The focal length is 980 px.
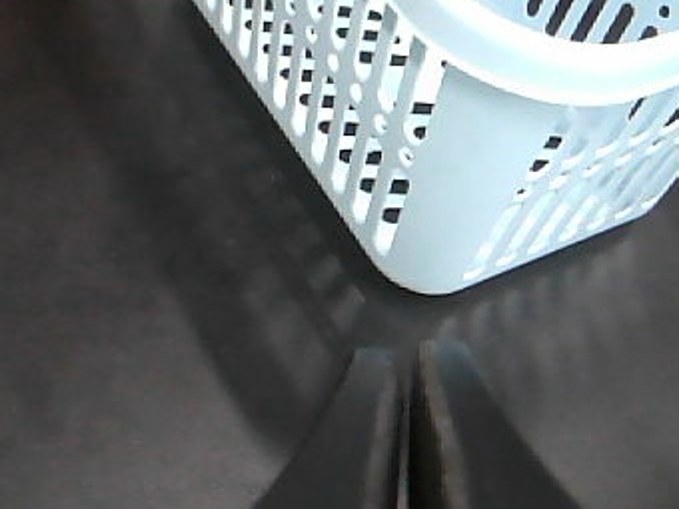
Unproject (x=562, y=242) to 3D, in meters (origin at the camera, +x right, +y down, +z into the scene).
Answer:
(0.092, -0.004, 0.406)

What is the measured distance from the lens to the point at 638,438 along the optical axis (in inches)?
14.63

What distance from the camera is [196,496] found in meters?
0.32

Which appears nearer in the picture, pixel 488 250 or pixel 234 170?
pixel 488 250

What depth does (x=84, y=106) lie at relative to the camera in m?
0.42

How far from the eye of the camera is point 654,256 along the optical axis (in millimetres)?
432

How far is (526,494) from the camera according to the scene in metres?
0.08

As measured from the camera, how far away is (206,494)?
326 millimetres

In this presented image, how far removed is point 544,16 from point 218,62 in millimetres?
161

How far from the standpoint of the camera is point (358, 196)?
37.8 centimetres

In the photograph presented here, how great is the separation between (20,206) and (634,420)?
244mm

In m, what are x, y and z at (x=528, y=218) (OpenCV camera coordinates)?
(0.070, -0.013, 0.365)

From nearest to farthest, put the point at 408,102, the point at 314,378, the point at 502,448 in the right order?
the point at 502,448 → the point at 408,102 → the point at 314,378

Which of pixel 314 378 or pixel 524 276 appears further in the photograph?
pixel 524 276

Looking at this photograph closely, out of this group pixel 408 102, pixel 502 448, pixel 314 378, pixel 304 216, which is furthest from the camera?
pixel 304 216

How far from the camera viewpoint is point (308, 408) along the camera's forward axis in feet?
1.15

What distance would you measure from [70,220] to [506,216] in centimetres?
16.2

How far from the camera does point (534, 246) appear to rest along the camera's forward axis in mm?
393

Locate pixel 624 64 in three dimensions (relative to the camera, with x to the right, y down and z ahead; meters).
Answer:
(0.079, -0.053, 0.269)

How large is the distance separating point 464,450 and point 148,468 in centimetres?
25.2

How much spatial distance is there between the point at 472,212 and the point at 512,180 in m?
0.02

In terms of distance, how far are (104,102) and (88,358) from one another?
0.404ft

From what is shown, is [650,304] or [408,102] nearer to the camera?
[408,102]
